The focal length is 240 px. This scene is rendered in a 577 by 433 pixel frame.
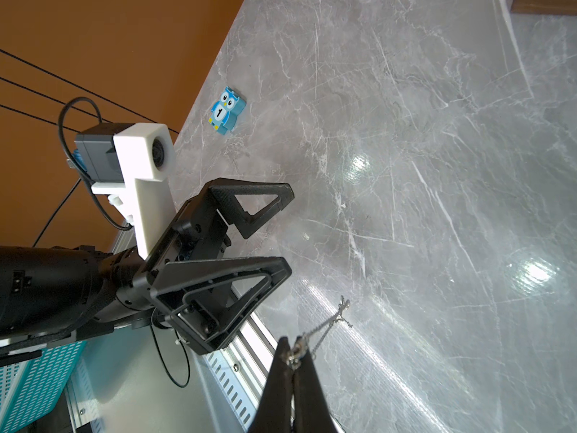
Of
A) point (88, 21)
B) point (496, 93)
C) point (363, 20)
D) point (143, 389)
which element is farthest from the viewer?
point (143, 389)

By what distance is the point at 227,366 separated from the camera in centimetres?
38.3

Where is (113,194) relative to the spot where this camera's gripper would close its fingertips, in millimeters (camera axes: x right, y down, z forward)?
(-135, -64, 91)

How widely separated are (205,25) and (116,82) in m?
0.201

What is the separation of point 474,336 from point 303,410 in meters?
0.251

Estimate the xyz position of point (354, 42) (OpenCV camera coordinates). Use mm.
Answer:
(93, -229, 335)

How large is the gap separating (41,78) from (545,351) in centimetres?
71.2

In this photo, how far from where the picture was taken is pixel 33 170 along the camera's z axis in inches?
17.46

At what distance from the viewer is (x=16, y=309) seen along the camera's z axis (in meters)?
0.156

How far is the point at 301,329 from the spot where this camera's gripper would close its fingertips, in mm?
248

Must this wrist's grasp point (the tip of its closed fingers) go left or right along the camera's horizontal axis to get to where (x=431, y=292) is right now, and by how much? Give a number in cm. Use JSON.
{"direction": "right", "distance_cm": 14.8}

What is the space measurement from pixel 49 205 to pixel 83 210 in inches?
2.12

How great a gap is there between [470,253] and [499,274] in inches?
1.09

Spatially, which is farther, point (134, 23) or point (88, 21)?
point (134, 23)

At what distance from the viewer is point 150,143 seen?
16.1 cm

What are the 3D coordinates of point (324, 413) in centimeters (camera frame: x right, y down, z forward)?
(0.9, 4.6, 6.2)

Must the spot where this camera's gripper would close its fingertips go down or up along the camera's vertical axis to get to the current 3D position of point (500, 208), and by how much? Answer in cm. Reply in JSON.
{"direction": "up", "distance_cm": 5.6}

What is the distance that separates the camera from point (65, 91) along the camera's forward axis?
16.28 inches

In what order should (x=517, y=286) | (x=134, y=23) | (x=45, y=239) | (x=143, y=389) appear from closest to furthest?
(x=517, y=286) < (x=134, y=23) < (x=143, y=389) < (x=45, y=239)

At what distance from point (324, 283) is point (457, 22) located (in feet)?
1.073

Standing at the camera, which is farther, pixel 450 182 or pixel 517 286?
pixel 450 182

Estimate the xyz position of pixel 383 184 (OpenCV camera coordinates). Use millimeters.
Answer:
(115, -37, 292)

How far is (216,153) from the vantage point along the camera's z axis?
45.9cm

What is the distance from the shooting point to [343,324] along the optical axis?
299 millimetres

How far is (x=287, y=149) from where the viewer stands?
373 millimetres

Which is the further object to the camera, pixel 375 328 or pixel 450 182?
pixel 375 328

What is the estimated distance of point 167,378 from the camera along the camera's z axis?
453mm
